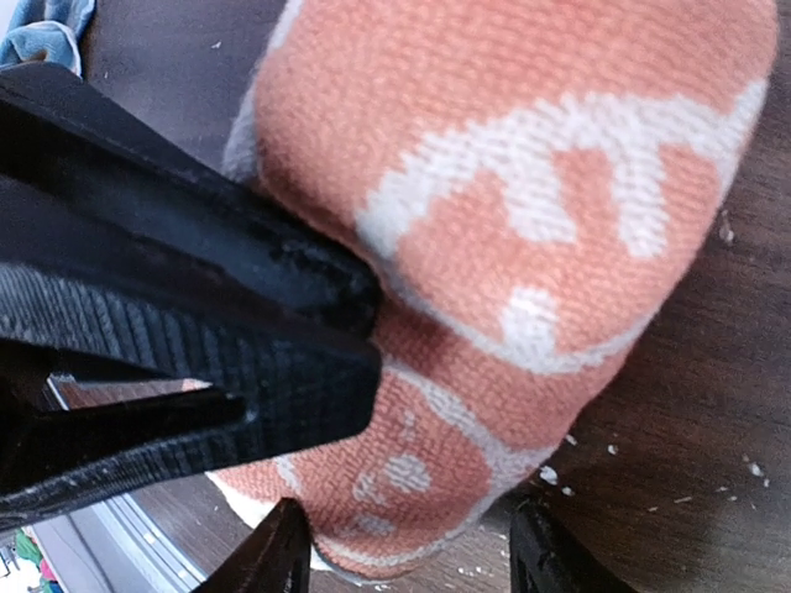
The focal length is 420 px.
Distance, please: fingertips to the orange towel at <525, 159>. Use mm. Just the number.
87

